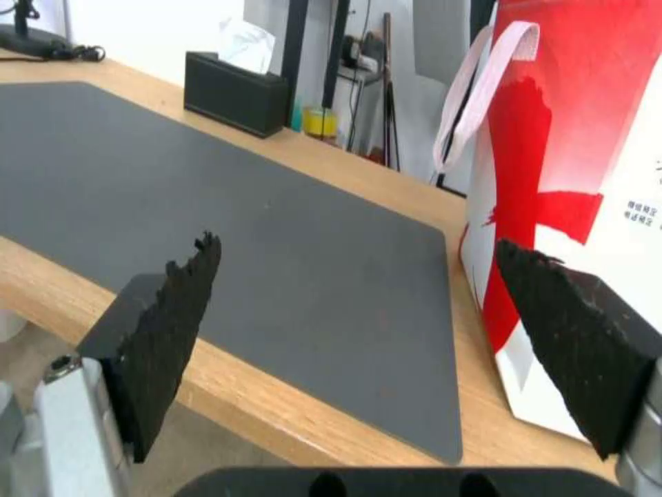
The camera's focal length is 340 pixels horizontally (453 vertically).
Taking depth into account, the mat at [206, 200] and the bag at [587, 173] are 17.0 inches apart.
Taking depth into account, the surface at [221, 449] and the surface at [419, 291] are 37.8 inches apart.
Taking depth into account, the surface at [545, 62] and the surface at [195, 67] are 26.5 inches apart.
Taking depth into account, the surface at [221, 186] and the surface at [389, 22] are 97.0 inches apart.
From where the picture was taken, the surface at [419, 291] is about 17.1 inches away.
